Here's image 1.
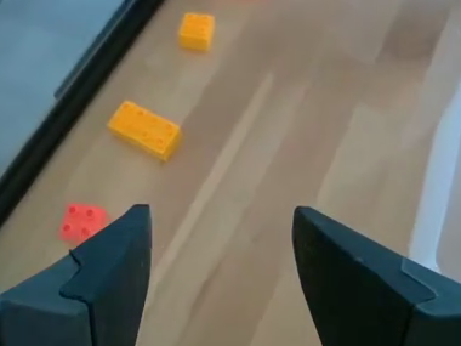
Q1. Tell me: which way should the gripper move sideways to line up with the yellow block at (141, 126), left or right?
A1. left

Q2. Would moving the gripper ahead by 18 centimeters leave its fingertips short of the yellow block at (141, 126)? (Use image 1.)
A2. yes

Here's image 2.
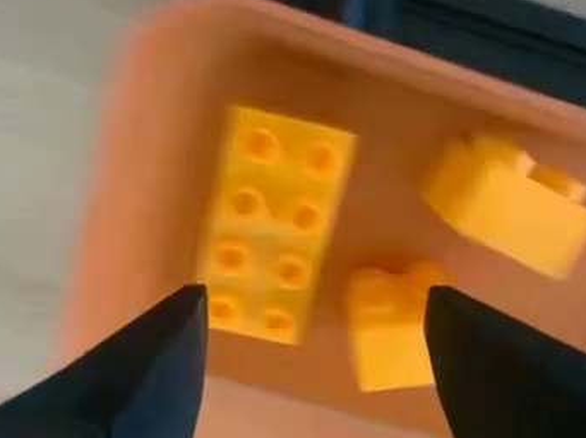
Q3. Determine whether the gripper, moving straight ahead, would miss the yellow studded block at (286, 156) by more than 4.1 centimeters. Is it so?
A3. no

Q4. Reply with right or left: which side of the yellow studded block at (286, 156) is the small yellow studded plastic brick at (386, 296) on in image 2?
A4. right

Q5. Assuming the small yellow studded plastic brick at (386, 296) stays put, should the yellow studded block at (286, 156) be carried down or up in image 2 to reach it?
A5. down

